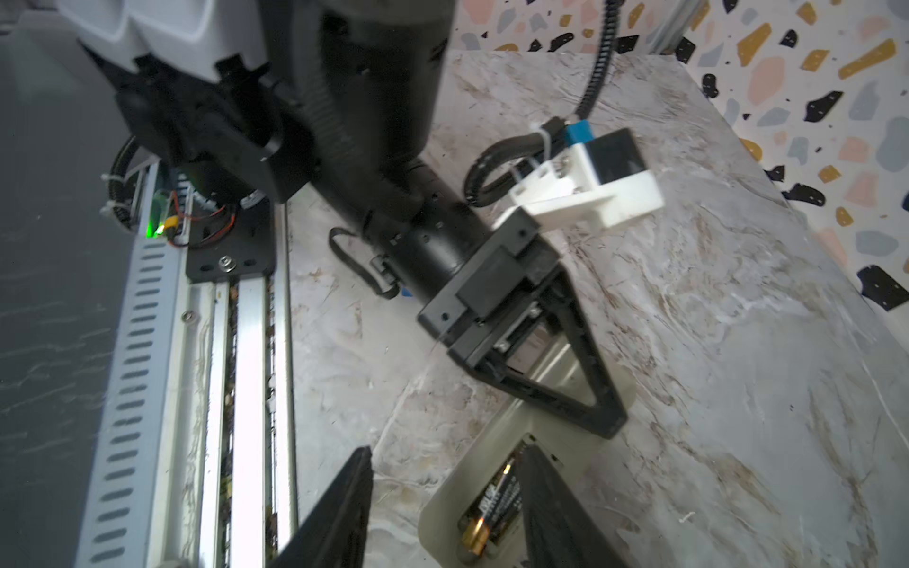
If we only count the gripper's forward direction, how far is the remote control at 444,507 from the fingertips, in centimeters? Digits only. 3.4
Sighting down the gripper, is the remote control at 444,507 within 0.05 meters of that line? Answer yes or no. No.
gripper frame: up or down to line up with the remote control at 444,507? down
